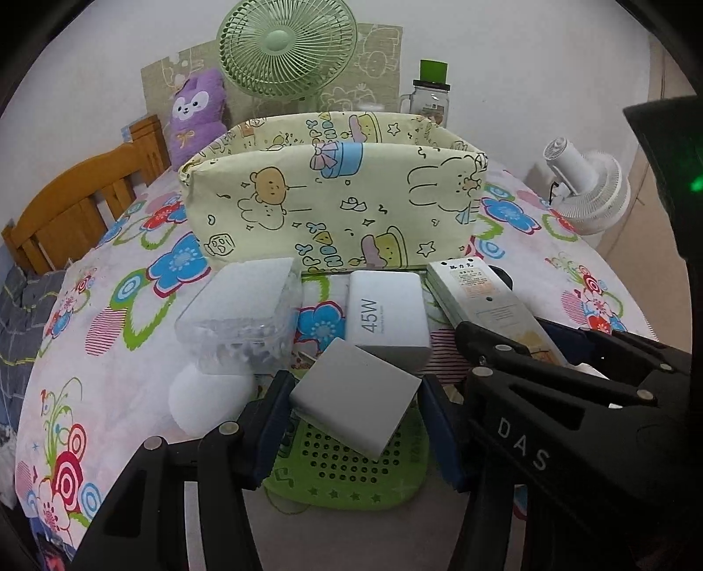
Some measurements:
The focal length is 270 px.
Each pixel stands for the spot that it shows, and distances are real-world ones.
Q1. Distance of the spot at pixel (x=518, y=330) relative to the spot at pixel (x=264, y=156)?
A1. 6.7 in.

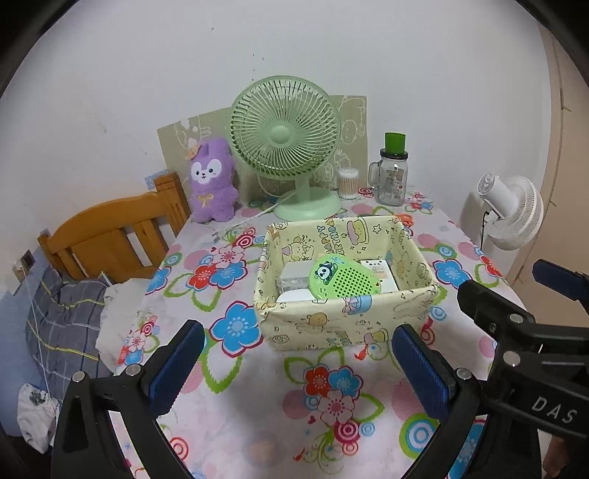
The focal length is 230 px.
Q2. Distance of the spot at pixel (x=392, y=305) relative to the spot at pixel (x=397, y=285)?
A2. 4.5 in.

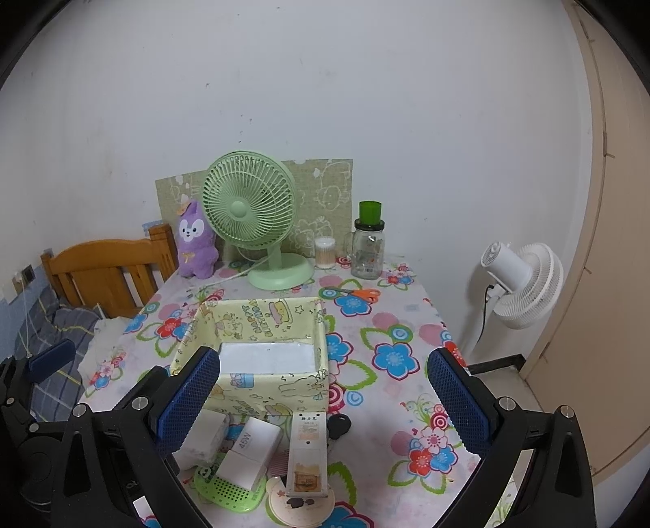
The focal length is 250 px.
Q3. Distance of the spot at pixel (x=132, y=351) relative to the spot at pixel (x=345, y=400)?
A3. 17.1 in.

